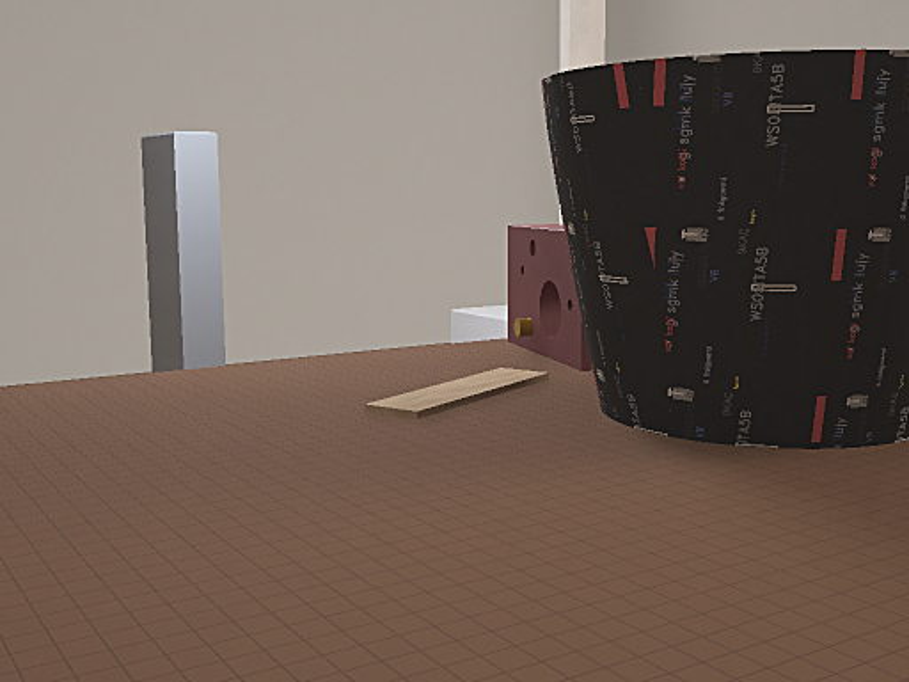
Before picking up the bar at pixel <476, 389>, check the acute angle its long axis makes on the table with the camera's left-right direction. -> approx. 56 deg
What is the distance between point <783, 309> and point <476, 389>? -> approx. 188 millimetres
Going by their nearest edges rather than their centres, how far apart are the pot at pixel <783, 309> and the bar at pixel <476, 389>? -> approx. 51 millimetres
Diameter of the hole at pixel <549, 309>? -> approx. 37 millimetres
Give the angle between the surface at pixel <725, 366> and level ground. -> approx. 78 deg
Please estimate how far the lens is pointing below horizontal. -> approx. 8 deg
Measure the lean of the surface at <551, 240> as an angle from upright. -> approx. 0 deg
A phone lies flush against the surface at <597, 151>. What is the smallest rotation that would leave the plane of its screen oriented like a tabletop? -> approx. 80 deg
